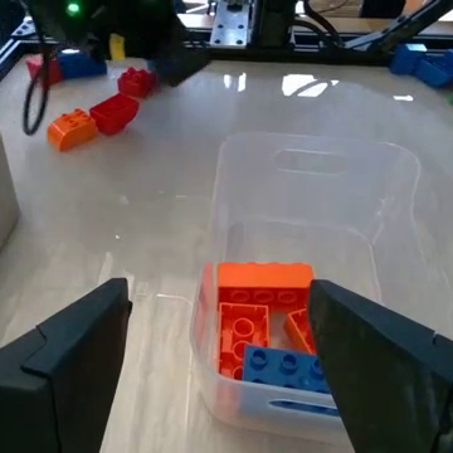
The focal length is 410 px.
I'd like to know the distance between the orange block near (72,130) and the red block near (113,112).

5 cm

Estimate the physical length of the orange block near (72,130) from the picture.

5 cm

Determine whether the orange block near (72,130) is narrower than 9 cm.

yes

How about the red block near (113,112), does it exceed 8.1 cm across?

no

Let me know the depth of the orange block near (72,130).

43 cm

